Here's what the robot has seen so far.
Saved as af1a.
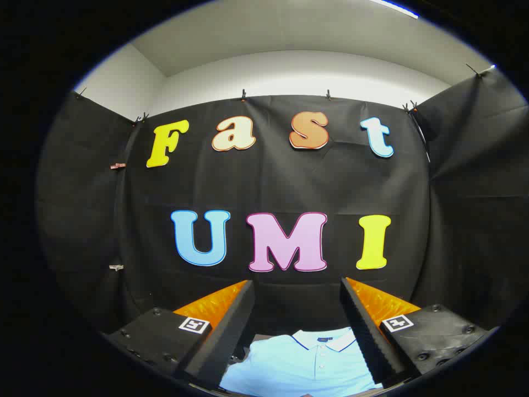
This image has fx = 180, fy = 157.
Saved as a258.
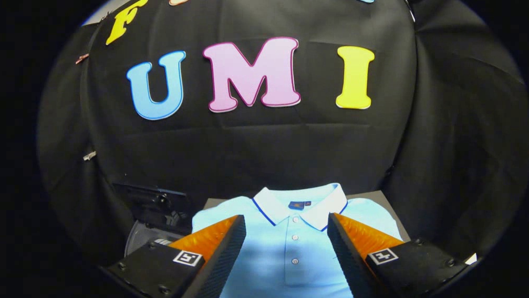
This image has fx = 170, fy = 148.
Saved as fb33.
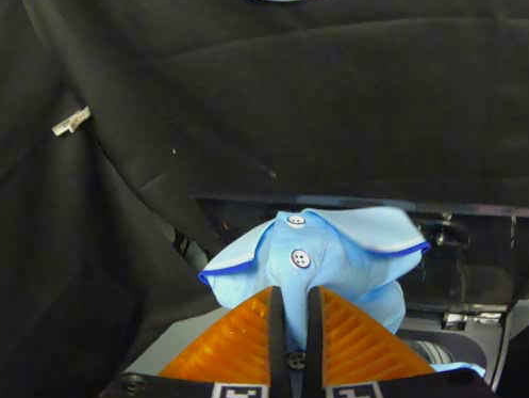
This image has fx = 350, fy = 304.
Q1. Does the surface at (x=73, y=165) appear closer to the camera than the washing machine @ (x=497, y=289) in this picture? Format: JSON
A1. {"estimate": false}

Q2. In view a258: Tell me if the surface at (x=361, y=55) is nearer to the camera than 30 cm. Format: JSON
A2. {"estimate": false}

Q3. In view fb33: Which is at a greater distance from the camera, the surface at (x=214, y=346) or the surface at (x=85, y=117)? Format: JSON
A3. {"estimate": "surface at (x=85, y=117)"}

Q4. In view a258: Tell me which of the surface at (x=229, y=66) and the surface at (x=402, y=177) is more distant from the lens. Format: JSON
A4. {"estimate": "surface at (x=402, y=177)"}

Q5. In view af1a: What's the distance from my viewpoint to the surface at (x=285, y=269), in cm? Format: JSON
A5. {"estimate_cm": 74.5}

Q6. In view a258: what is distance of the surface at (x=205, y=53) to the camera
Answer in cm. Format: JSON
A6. {"estimate_cm": 53.6}

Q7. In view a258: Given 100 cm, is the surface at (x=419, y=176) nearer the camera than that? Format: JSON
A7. {"estimate": true}

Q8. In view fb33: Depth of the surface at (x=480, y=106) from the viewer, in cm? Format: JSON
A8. {"estimate_cm": 48.7}

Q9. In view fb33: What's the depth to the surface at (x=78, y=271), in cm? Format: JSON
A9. {"estimate_cm": 83.6}

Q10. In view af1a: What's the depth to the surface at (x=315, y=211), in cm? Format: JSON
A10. {"estimate_cm": 77.6}

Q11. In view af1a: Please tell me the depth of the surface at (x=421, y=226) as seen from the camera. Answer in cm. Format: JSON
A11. {"estimate_cm": 64.7}

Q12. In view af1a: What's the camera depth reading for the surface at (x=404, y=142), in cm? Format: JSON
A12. {"estimate_cm": 76.6}

